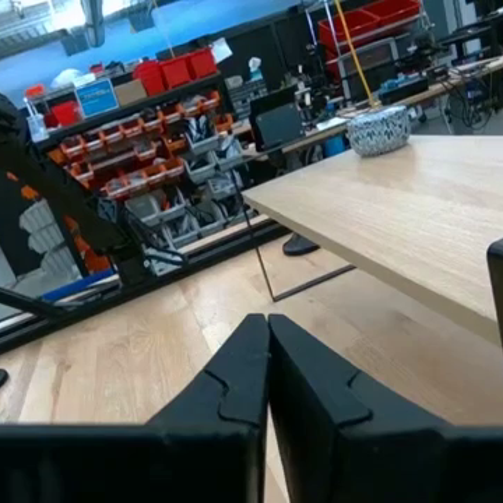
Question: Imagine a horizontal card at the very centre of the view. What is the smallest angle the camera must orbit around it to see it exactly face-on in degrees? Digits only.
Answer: 71

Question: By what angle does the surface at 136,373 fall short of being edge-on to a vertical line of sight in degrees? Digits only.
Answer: 90

